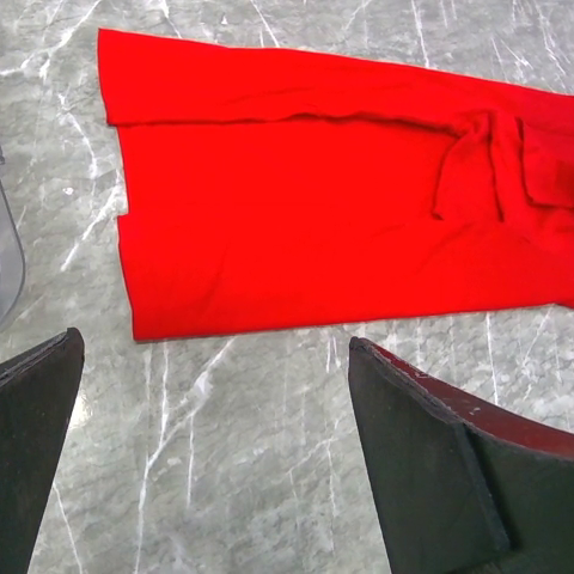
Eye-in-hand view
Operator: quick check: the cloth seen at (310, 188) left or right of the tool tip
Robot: Right
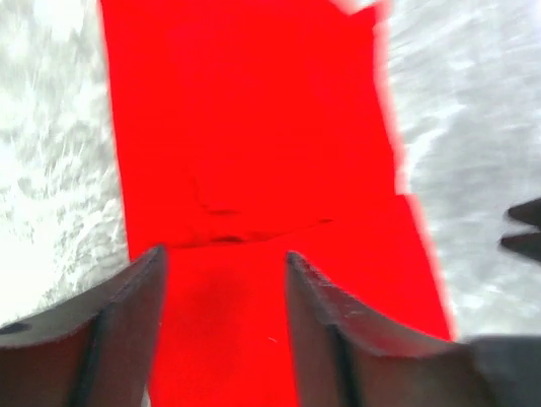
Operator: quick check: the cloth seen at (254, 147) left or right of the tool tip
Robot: Right
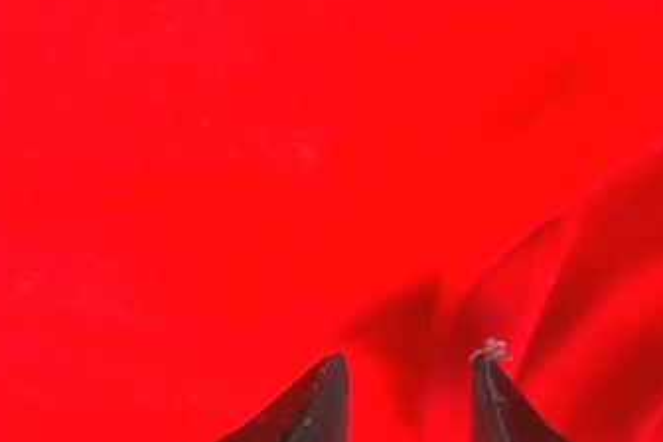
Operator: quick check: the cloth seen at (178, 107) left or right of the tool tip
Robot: Left
